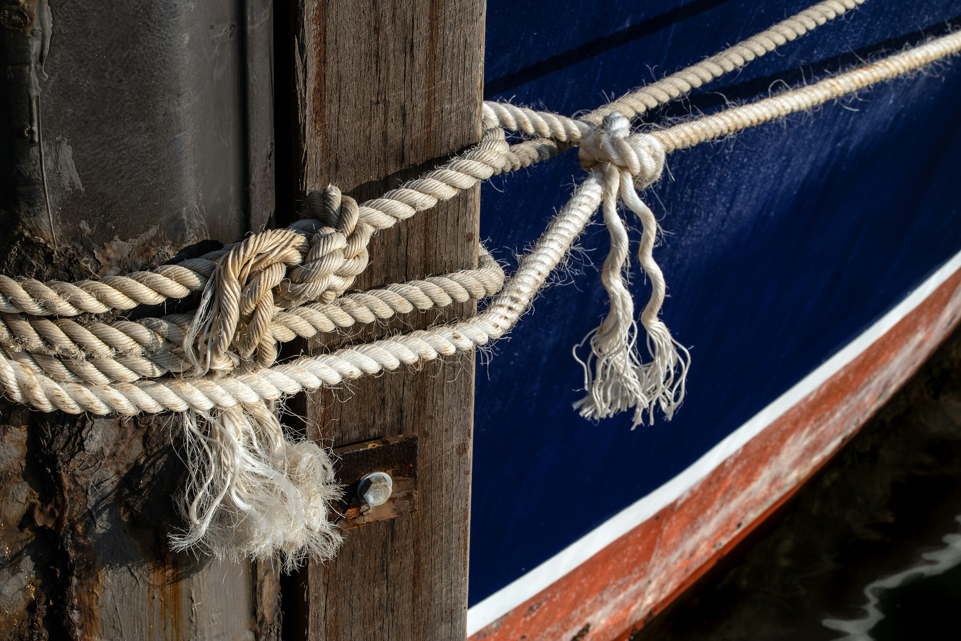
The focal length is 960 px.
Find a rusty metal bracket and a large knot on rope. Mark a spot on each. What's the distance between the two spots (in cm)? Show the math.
Rusty metal bracket: at (377, 461), depth ~ 84.8 cm
Large knot on rope: at (620, 325), depth ~ 95.0 cm
Difference in the image plane ~ 26.0 cm
Depth difference = 95.0 - 84.8 = 10.2 cm
Total distance = sqrt(difference in the image plane**2 + depth difference**2) = sqrt(26.0**2 + 10.2**2) = 27.9 cm
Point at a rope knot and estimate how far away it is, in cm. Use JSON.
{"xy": [624, 151], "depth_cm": 92.0}
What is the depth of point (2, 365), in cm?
67.8
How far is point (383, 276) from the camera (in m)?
0.811
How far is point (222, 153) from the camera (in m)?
0.731
